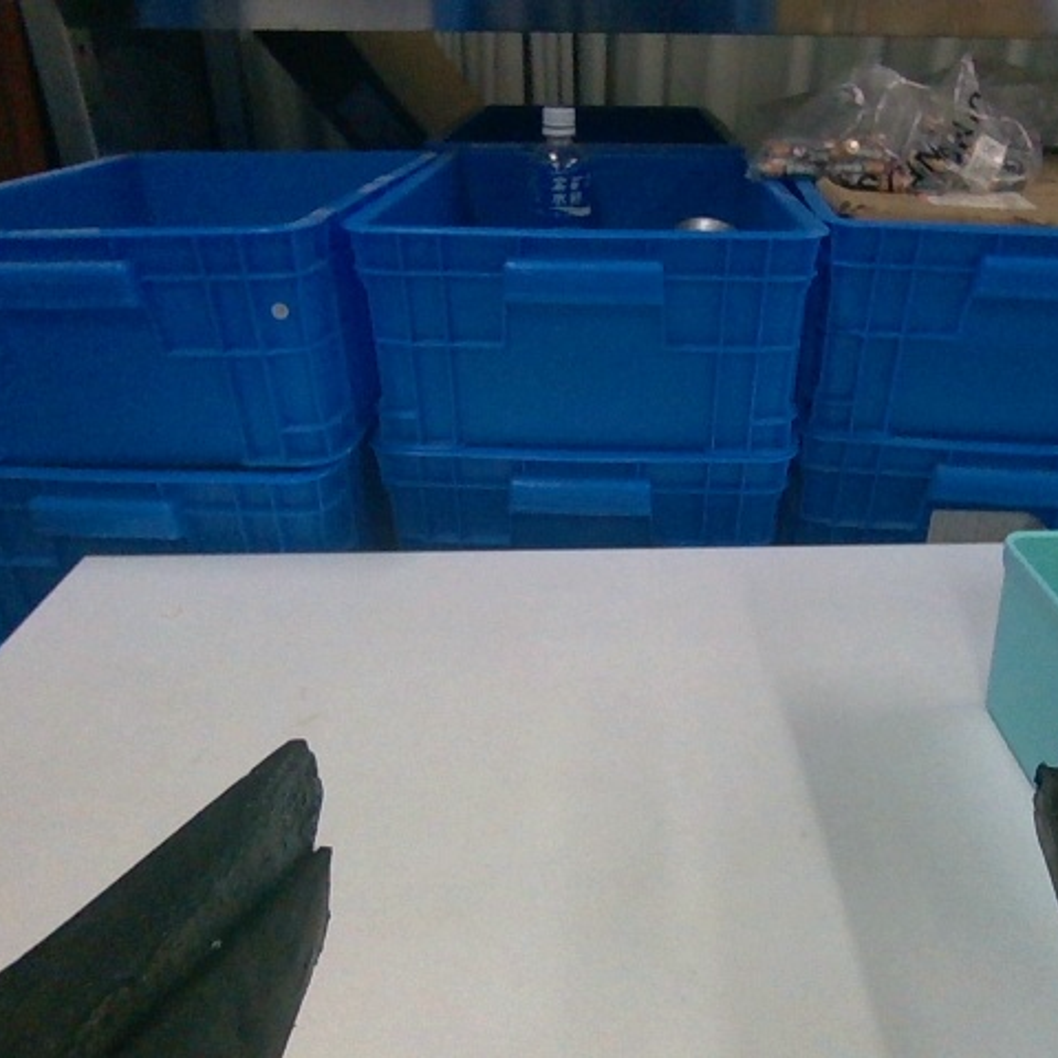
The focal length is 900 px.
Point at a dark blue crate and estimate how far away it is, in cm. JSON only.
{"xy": [869, 490], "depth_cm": 70.3}
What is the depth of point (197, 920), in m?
0.08
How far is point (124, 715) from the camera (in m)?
0.48
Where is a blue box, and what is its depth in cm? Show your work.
Position in the image: (633, 336)
Opposite edges: (371, 300), (803, 300)
Apparent size = 803 − 371 = 432 px
Physical size ≈ 28.8 cm
Distance = focal length × physical size ÷ apparent size = 900 × 28.8 ÷ 432 = 60.0 cm
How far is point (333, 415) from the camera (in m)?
0.61
